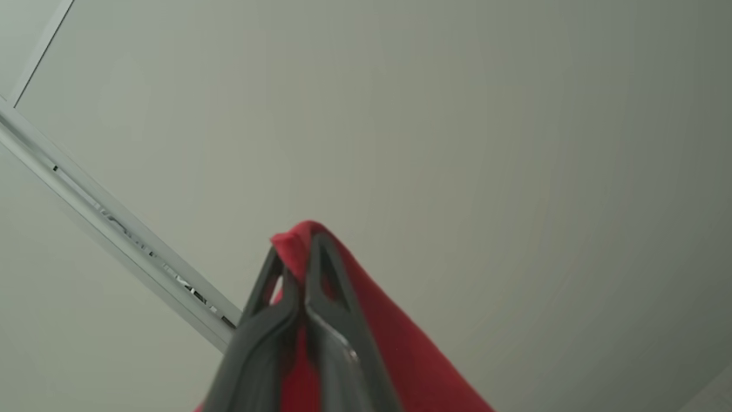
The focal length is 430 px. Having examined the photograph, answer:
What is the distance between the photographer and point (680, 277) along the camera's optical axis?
0.617m

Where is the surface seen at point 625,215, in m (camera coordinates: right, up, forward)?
(0.333, -0.013, 0.609)

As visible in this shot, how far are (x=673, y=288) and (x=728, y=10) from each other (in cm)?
34.8

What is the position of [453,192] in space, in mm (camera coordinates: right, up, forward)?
(118, 18, 619)

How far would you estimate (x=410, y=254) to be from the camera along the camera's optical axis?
2.089 feet

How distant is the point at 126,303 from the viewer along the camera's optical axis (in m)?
0.652

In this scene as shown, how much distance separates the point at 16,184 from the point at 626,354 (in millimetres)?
954

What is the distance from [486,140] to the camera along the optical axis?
60.6 centimetres

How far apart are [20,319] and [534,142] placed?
0.863m

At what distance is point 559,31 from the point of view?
22.75 inches

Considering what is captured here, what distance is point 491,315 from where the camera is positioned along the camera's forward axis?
0.643m

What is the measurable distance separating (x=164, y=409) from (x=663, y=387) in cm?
75.2

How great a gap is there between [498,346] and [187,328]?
0.475 m

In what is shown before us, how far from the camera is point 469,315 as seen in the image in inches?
25.40

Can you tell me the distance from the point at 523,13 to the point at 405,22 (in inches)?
5.72

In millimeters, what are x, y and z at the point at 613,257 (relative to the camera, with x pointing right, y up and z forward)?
(323, -69, 618)

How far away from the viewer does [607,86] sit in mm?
585

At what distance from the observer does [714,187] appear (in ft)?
1.956
